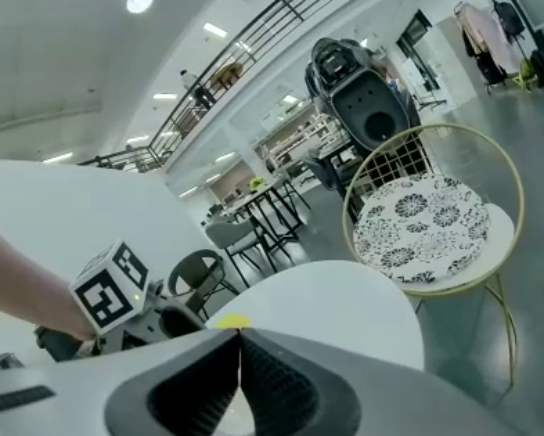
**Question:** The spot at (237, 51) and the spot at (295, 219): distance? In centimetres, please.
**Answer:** About 411 centimeters.

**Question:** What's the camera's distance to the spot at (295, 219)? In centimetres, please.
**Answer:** About 296 centimeters.

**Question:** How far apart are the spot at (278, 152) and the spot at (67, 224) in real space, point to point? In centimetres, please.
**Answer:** About 418 centimeters.

